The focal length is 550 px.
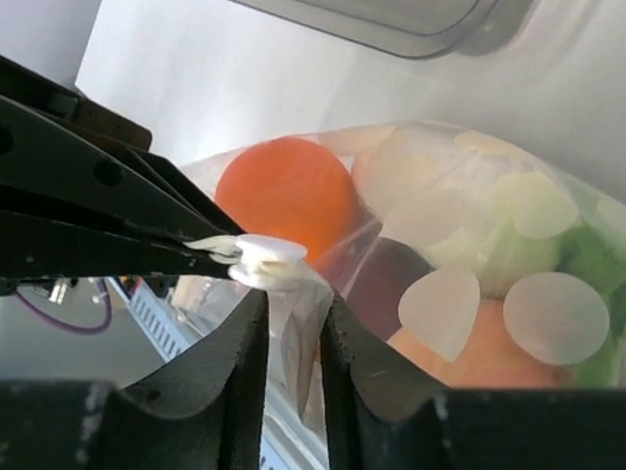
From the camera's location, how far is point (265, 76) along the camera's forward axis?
48.1 centimetres

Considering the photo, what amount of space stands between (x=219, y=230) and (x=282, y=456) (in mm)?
301

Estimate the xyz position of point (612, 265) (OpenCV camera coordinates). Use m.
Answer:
(0.154, 0.016, 0.283)

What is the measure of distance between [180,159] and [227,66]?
107 mm

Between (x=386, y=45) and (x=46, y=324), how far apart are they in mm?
594

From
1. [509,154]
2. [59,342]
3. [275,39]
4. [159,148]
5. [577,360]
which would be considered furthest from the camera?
[59,342]

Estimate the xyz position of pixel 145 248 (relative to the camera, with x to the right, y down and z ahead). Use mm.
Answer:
(-57, 5, 183)

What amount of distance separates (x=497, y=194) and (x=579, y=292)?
0.222 ft

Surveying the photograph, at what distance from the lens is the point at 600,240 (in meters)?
0.288

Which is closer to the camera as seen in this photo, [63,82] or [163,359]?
[163,359]

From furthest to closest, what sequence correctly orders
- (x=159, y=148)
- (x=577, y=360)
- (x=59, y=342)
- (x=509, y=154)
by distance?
(x=59, y=342), (x=159, y=148), (x=509, y=154), (x=577, y=360)

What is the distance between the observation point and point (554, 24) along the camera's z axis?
0.326 metres

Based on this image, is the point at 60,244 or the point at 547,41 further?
the point at 547,41

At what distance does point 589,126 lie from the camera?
310 millimetres

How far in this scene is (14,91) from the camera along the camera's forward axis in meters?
0.185

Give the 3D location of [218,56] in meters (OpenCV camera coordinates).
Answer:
(-0.092, -0.173, 0.526)

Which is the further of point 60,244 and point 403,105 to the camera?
point 403,105

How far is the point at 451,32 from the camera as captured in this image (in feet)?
1.196

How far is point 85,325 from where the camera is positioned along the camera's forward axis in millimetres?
654

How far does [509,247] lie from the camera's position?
288 mm

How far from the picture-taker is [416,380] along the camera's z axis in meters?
0.083

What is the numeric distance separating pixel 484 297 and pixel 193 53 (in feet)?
1.345

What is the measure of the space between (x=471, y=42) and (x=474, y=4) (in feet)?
0.080
